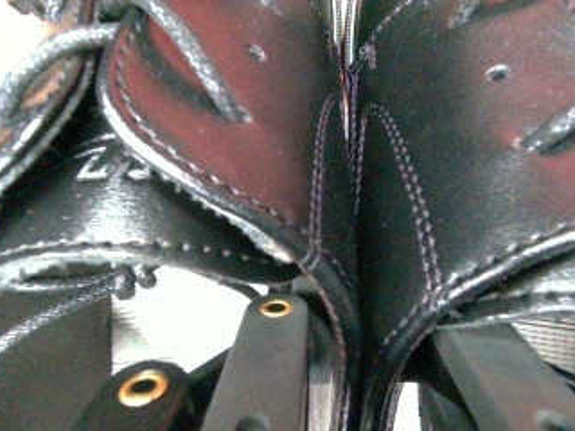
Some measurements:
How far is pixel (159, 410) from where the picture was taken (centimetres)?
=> Roughly 5.5cm from the viewpoint.
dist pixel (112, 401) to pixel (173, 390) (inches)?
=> About 0.3in, straight-line.
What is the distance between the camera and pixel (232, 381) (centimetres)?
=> Approximately 5.7cm.
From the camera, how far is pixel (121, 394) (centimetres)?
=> 5.9cm or so.
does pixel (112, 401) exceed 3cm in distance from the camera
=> yes
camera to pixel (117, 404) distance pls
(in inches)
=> I'd estimate 2.2in.
